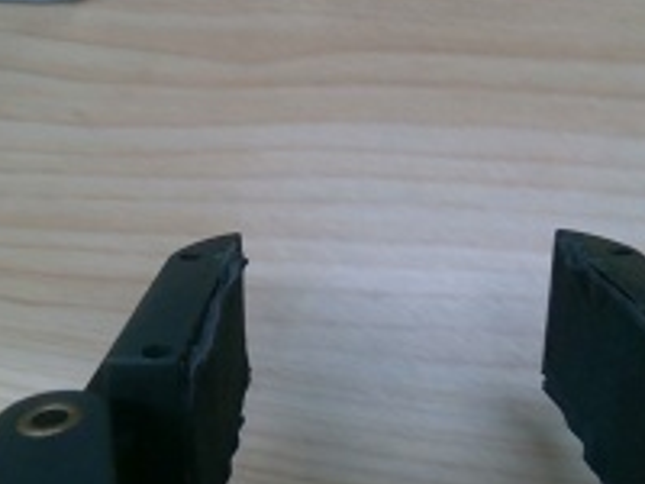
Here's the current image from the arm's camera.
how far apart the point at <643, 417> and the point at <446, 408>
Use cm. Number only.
4.9
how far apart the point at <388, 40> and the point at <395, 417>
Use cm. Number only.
9.1
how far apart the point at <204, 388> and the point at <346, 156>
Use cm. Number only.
8.5
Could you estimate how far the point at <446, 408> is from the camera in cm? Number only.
11.9
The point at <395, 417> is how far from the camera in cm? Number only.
11.9
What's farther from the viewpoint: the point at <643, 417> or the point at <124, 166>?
point at <124, 166>
